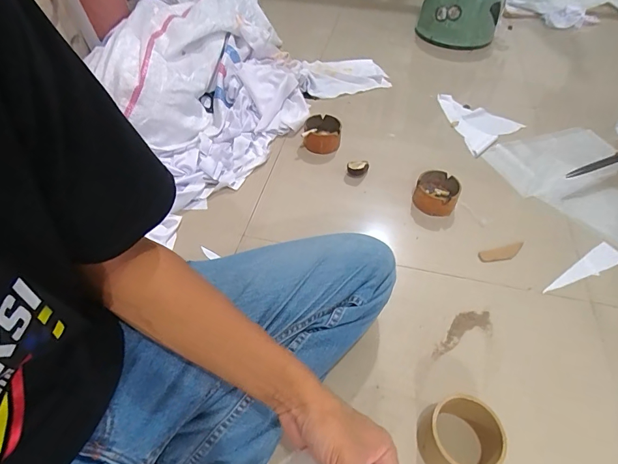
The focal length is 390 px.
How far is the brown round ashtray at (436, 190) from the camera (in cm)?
76.4
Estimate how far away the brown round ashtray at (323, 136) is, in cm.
87.8
